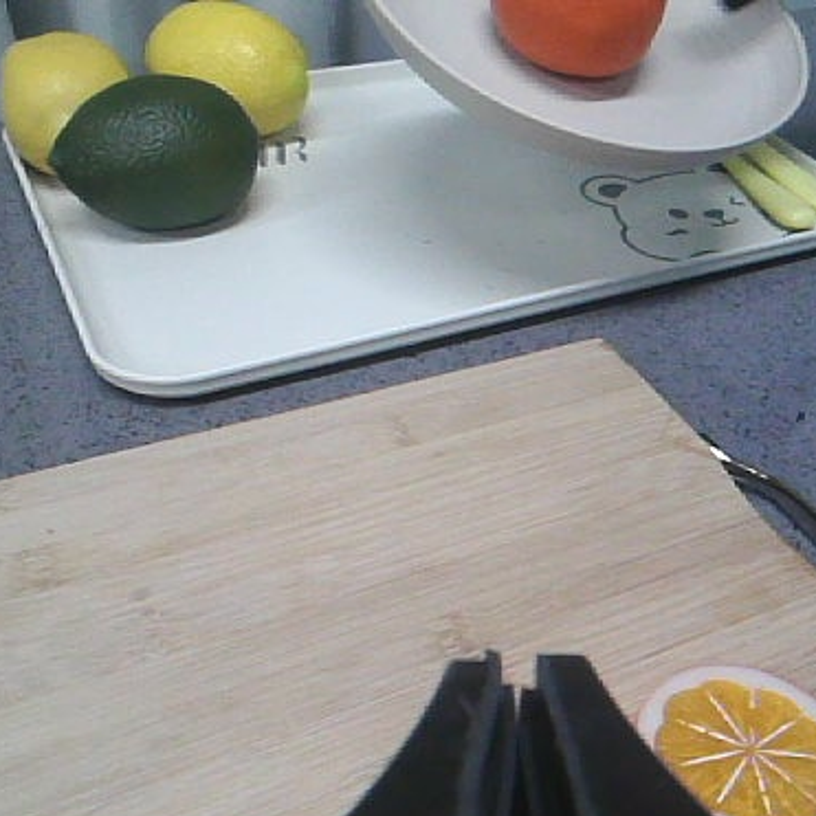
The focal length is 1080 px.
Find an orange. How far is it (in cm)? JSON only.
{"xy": [586, 38], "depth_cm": 42.4}
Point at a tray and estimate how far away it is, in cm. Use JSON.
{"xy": [399, 225], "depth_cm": 51.4}
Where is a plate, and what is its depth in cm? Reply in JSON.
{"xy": [722, 78], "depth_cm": 47.0}
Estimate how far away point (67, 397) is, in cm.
40.7
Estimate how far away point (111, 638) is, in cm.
30.4
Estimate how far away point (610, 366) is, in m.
0.41
